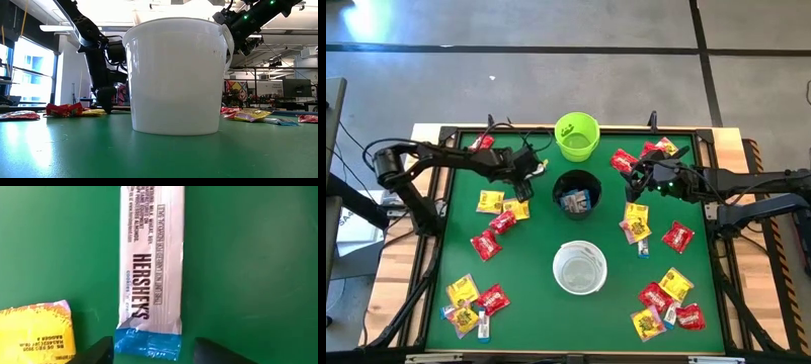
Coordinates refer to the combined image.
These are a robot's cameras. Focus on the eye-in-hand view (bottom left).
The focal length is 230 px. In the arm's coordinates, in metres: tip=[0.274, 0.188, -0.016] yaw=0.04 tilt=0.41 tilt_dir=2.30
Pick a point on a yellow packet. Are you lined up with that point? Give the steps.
Yellow packet: at (17, 344)
Spot straight below the gripper: (158, 347)
Gap right in the picture ≈ -0.071 m
Gap up in the picture ≈ 0.000 m
Picture right, in the arm's axes = (cos(yaw), sin(yaw)) = (cos(0.04), sin(0.04)) = (0.999, 0.040)
Picture up, in the arm's axes = (-sin(yaw), cos(yaw)) = (-0.040, 0.999)
Move = gap right × picture right + gap up × picture up = -0.071 × (0.999, 0.040) + 0.000 × (-0.040, 0.999) = (-0.071, -0.003) m
Target = tip + move = (0.274, 0.188) + (-0.071, -0.003) = (0.203, 0.185) m
Distance to move = √((-0.071)² + (-0.003)²) = 0.071 m
Lined up (within 0.02 m)? 0.071 ≥ 0.02, so no
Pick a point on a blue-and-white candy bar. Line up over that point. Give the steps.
Blue-and-white candy bar: at (150, 258)
Spot straight below the gripper: (158, 347)
Gap right in the picture ≈ -0.001 m
Gap up in the picture ≈ 0.041 m
Picture right, in the arm's axes = (cos(yaw), sin(yaw)) = (cos(0.04), sin(0.04)) = (0.999, 0.040)
Picture up, in the arm's axes = (-sin(yaw), cos(yaw)) = (-0.040, 0.999)
Move = gap right × picture right + gap up × picture up = -0.001 × (0.999, 0.040) + 0.041 × (-0.040, 0.999) = (-0.003, 0.041) m
Target = tip + move = (0.274, 0.188) + (-0.003, 0.041) = (0.271, 0.229) m
Distance to move = √((-0.003)² + 0.041²) = 0.041 m
Lined up before the move (within 0.02 m)? 0.041 ≥ 0.02, so no
